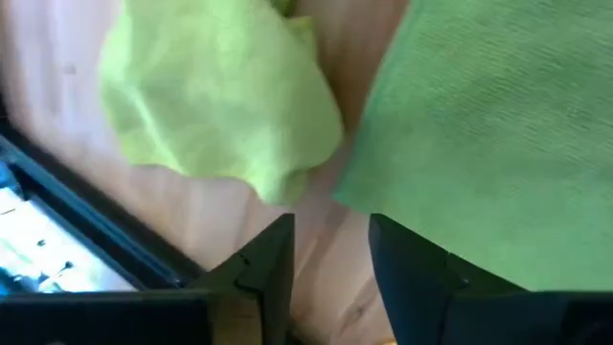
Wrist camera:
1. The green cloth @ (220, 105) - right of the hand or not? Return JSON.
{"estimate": false}
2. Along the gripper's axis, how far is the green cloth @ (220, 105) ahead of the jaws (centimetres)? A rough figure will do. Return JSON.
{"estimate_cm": 8}
